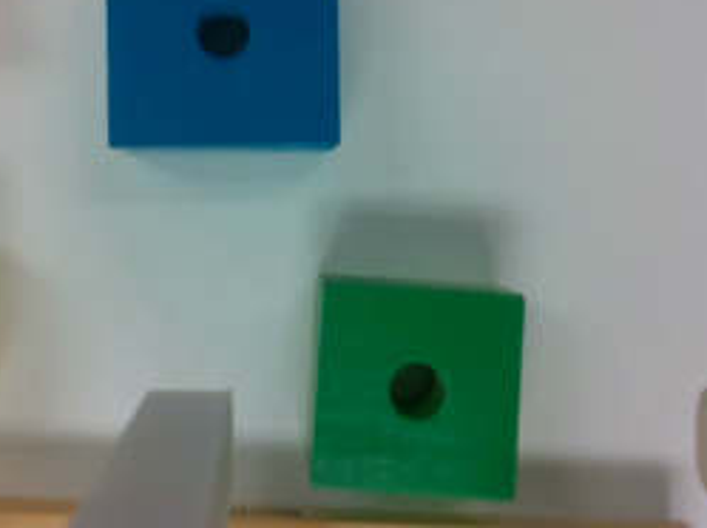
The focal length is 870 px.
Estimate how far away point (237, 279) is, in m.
0.28
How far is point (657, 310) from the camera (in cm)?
28.5
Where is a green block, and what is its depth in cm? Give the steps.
Location: (418, 364)
Edges: (412, 492), (424, 288)
Apparent span = √((424 − 412)² + (492 − 288)²) = 204 px
Real span ≈ 5.9 cm
Distance = focal length × real span / apparent span = 870 × 5.9 / 204 = 25.2 cm
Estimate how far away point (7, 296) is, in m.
0.28
